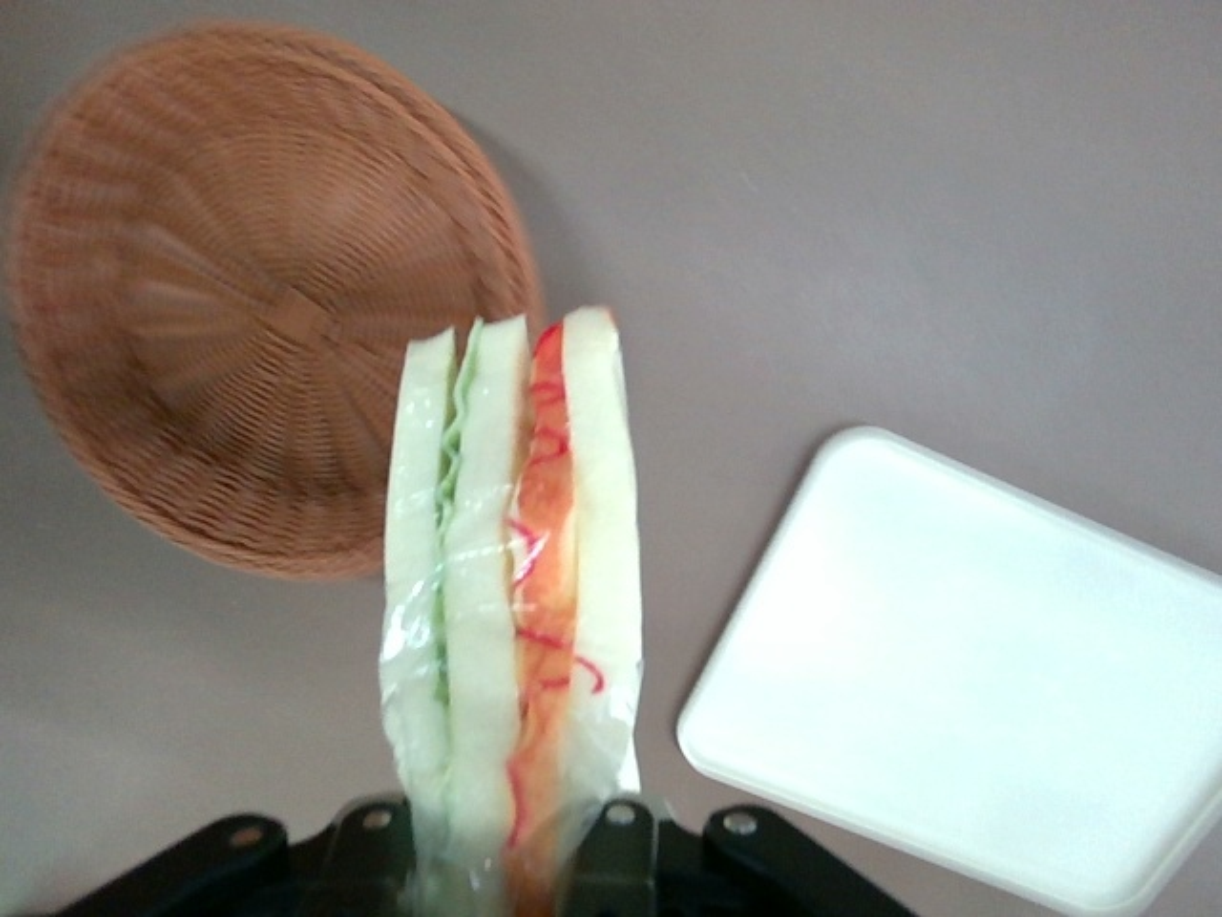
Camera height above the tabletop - 45 cm.
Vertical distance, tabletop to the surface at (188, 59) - 5 cm.
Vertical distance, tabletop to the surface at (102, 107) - 5 cm.
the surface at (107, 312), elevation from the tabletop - 2 cm.
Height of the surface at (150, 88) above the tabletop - 5 cm.
